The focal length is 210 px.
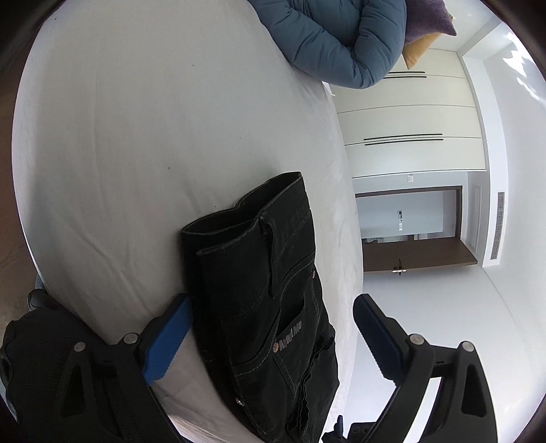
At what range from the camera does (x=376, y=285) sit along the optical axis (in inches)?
87.31

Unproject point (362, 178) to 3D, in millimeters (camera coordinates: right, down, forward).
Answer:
(1154, -702, 2421)

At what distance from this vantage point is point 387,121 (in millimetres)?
1891

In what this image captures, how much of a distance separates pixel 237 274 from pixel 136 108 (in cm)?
11.1

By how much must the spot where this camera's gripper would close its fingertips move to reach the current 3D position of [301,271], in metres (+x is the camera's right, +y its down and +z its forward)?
(0.030, 0.003, 0.076)

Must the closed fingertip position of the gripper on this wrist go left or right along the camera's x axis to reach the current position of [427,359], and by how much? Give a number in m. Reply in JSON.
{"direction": "right", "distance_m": 0.056}

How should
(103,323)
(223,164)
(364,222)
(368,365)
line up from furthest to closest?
(364,222), (368,365), (223,164), (103,323)

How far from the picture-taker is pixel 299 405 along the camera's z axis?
0.206 m

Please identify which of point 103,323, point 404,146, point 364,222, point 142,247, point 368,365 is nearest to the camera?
point 103,323

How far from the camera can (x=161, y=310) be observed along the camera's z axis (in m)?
0.098

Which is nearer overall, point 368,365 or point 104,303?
point 104,303

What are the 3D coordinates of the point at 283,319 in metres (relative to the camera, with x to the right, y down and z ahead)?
(0.010, 0.076, 0.173)

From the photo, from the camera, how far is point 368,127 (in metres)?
2.034

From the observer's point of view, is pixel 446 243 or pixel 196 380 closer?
pixel 196 380

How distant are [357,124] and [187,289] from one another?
2.609 metres

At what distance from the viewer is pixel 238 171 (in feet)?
0.576

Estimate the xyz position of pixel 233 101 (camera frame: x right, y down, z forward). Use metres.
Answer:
(-0.038, -0.131, 0.174)

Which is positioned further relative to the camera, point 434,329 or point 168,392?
point 434,329

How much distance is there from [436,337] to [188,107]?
7.204 feet

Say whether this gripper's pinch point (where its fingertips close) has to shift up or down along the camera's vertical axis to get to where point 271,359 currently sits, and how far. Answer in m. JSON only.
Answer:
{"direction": "down", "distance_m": 0.059}

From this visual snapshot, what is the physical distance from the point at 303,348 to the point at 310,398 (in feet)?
0.368

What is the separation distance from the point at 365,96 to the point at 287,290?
8.560ft

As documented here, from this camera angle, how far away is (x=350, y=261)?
32.68 inches

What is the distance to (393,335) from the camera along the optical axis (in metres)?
0.067

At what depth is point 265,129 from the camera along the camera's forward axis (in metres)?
0.232

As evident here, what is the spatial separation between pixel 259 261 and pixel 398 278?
8.704 ft

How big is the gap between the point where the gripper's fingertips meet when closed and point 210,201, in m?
0.073
